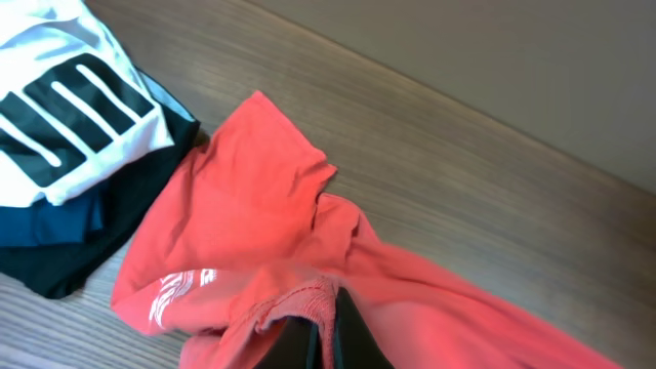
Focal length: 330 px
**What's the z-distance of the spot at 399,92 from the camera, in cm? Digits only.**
60.2

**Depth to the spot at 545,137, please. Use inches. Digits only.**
25.9

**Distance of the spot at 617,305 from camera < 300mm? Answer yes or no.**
no

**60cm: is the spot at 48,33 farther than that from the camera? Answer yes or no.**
no

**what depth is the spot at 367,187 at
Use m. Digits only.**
0.527

